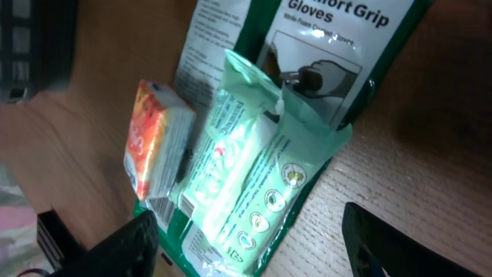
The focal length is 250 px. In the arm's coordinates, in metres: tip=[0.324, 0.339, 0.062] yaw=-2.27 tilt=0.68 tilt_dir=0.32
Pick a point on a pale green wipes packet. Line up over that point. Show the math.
Pale green wipes packet: pixel (240, 131)
Where the gripper would land: (284, 202)
Error right in the picture ≈ -0.023 m
Error up in the picture ≈ 0.034 m
Picture right, in the arm's axes = (cos(yaw), sin(yaw)) = (cos(-2.27), sin(-2.27)) = (-0.644, -0.765)
Picture up, in the arm's axes = (-sin(yaw), cos(yaw)) = (0.765, -0.644)
Move = error right × picture right + error up × picture up = -0.023 × (-0.644, -0.765) + 0.034 × (0.765, -0.644) = (0.041, -0.004) m
Goal = tip + move = (0.324, 0.339) + (0.041, -0.004) = (0.365, 0.335) m
Length of the move = √(0.041² + (-0.004)²) = 0.041 m
Lined up before moving (within 0.02 m)? 0.041 ≥ 0.02, so no
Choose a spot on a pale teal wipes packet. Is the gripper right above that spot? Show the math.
Pale teal wipes packet: pixel (304, 143)
Where the gripper would land: (284, 202)
Error right in the picture ≈ 0.009 m
Error up in the picture ≈ 0.030 m
Picture right, in the arm's axes = (cos(yaw), sin(yaw)) = (cos(-2.27), sin(-2.27)) = (-0.644, -0.765)
Picture up, in the arm's axes = (-sin(yaw), cos(yaw)) = (0.765, -0.644)
Move = error right × picture right + error up × picture up = 0.009 × (-0.644, -0.765) + 0.030 × (0.765, -0.644) = (0.017, -0.026) m
Goal = tip + move = (0.324, 0.339) + (0.017, -0.026) = (0.341, 0.313) m
Length of the move = √(0.017² + (-0.026)²) = 0.031 m
Lined up (within 0.02 m)? 0.031 ≥ 0.02, so no
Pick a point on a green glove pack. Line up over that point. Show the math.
Green glove pack: pixel (324, 45)
Where the gripper would land: (284, 202)
Error right in the picture ≈ 0.011 m
Error up in the picture ≈ 0.079 m
Picture right, in the arm's axes = (cos(yaw), sin(yaw)) = (cos(-2.27), sin(-2.27)) = (-0.644, -0.765)
Picture up, in the arm's axes = (-sin(yaw), cos(yaw)) = (0.765, -0.644)
Move = error right × picture right + error up × picture up = 0.011 × (-0.644, -0.765) + 0.079 × (0.765, -0.644) = (0.053, -0.059) m
Goal = tip + move = (0.324, 0.339) + (0.053, -0.059) = (0.377, 0.280) m
Length of the move = √(0.053² + (-0.059)²) = 0.079 m
Lined up before moving (within 0.02 m)? 0.079 ≥ 0.02, so no
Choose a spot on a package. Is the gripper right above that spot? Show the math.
Package: pixel (163, 116)
Where the gripper would land: (284, 202)
Error right in the picture ≈ -0.080 m
Error up in the picture ≈ 0.041 m
Picture right, in the arm's axes = (cos(yaw), sin(yaw)) = (cos(-2.27), sin(-2.27)) = (-0.644, -0.765)
Picture up, in the arm's axes = (-sin(yaw), cos(yaw)) = (0.765, -0.644)
Move = error right × picture right + error up × picture up = -0.080 × (-0.644, -0.765) + 0.041 × (0.765, -0.644) = (0.083, 0.035) m
Goal = tip + move = (0.324, 0.339) + (0.083, 0.035) = (0.407, 0.374) m
Length of the move = √(0.083² + 0.035²) = 0.090 m
Lined up (within 0.02 m)? 0.090 ≥ 0.02, so no
